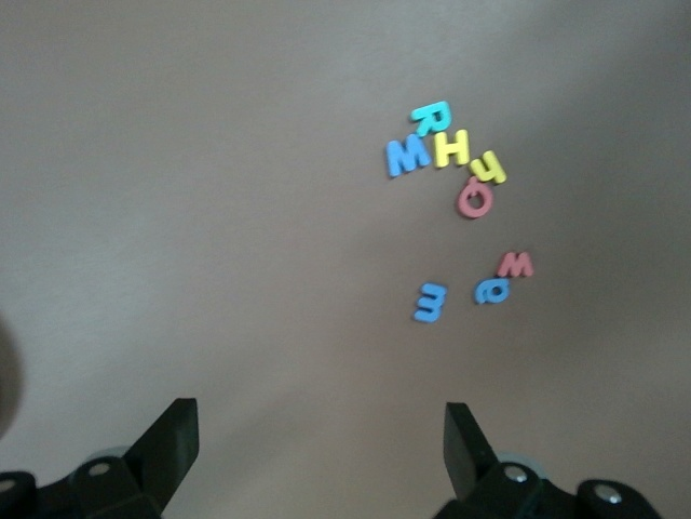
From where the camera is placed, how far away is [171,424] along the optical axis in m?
0.129

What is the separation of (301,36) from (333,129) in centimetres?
8.4

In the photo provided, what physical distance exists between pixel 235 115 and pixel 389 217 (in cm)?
16.8

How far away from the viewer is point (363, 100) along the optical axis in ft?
1.254

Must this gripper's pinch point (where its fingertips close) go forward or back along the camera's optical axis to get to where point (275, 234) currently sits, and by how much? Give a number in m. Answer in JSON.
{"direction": "forward", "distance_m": 0.227}

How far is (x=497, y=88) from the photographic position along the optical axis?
39.4 cm

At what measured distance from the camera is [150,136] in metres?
0.366

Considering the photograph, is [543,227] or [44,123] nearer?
[44,123]

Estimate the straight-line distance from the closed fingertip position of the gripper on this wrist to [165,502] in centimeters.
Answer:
6.0

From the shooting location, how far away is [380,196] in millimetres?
397

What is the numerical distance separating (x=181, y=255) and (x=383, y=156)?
20.9 cm

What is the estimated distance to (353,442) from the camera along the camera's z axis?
0.433 metres

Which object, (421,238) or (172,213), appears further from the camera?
(421,238)

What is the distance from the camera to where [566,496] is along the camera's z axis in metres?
0.104

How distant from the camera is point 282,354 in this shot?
1.343ft

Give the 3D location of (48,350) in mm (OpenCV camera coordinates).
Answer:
(-278, 80, 383)

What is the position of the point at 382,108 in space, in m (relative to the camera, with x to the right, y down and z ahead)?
(0.031, -0.143, 0.385)

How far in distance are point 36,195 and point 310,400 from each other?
31.2 cm

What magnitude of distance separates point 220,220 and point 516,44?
1.053ft

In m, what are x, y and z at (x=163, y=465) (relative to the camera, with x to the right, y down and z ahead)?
(-0.055, 0.059, 0.123)

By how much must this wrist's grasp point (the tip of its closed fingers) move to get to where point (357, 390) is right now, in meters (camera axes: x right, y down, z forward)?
(0.019, 0.066, 0.260)

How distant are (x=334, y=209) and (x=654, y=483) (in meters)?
0.488

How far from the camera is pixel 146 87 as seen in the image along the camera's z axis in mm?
360

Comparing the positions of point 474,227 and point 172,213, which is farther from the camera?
point 474,227

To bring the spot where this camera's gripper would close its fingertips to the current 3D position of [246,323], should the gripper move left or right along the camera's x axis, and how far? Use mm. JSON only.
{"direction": "left", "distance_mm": 88}
